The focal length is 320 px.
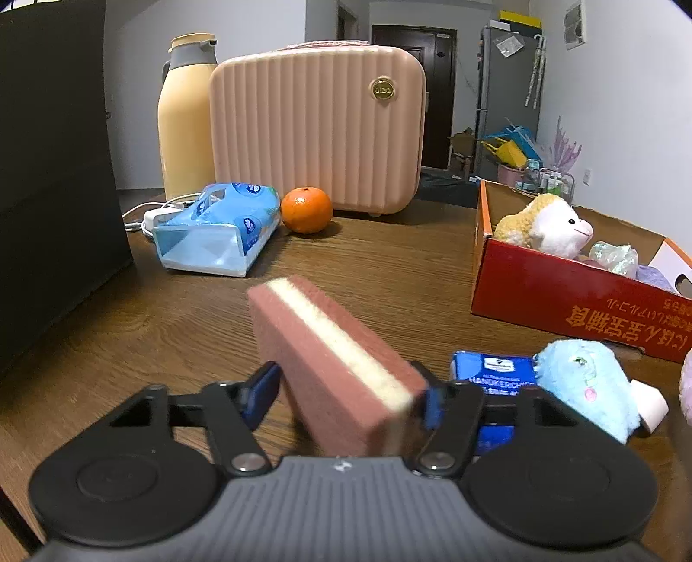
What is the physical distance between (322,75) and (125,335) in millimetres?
361

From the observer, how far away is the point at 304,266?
325 mm

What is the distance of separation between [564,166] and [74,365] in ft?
7.897

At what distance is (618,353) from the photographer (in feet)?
0.679

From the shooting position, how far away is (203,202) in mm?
315

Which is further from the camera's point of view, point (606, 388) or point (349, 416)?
point (606, 388)

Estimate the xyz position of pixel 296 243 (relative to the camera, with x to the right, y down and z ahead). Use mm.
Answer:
(-56, -53, 370)

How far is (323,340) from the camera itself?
12.6 cm

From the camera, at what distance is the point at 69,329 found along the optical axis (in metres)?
0.223

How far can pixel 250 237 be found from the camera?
0.982 feet

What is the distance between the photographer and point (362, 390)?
106 mm

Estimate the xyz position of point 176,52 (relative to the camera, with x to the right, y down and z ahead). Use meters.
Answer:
(-0.287, -0.404, 0.385)

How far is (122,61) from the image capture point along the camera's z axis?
7.656 ft

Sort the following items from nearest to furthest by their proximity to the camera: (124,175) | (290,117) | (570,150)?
(290,117) < (570,150) < (124,175)

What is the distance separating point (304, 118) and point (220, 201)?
0.529 feet

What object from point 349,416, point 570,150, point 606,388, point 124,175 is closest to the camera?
point 349,416

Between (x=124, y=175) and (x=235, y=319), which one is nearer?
(x=235, y=319)

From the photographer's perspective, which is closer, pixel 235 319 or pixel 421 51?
pixel 235 319

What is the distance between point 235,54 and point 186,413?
3.072 meters

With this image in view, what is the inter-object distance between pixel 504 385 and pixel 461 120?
4.683 meters

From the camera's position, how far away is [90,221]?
9.88 inches

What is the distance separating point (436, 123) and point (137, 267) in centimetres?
460.8

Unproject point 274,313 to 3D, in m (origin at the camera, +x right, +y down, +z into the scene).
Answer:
(-0.031, 0.011, 0.141)
